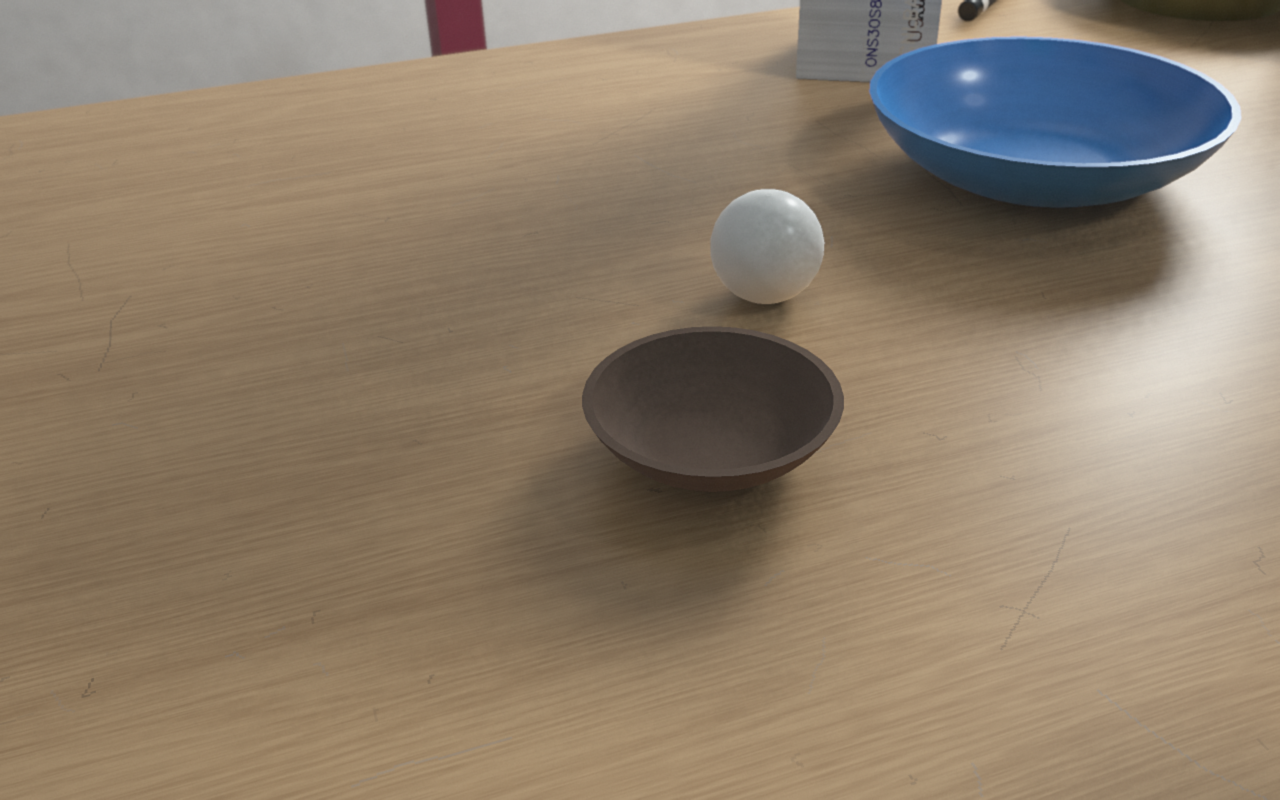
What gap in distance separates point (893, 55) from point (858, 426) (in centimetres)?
29.6

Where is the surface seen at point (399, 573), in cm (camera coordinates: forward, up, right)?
(31.3, -4.6, -6.4)

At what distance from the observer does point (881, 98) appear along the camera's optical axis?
502mm

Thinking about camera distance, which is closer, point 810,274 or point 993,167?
point 810,274

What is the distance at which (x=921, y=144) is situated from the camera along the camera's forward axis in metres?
0.46

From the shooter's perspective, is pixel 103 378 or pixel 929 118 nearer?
pixel 103 378

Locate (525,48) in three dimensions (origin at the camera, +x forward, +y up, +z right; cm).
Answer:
(65.7, 19.5, -6.4)

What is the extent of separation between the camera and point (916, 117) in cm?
52.4

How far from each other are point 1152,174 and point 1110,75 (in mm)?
117

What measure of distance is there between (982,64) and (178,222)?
36.2cm

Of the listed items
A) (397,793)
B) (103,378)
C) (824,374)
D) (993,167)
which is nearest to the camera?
(397,793)

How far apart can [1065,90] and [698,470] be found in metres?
0.33

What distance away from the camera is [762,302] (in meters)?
0.41

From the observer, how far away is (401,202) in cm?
49.9

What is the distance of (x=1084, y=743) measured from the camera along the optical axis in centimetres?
26.2

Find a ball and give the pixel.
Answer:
(767, 246)

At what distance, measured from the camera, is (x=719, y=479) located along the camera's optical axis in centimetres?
31.3

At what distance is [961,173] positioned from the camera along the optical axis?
17.88 inches
